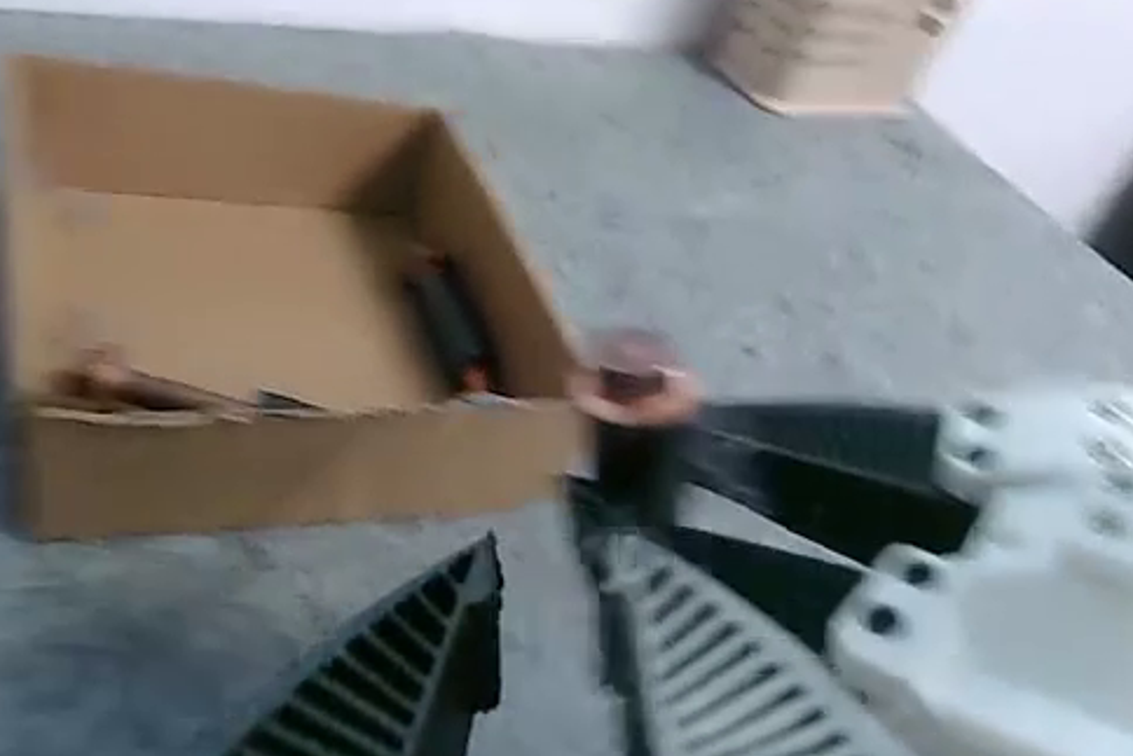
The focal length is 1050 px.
The physical width of the cardboard box at <216, 228> comes out to 0.157m.
The distance between the lens and the cardboard box at <216, 228> is 0.378m.
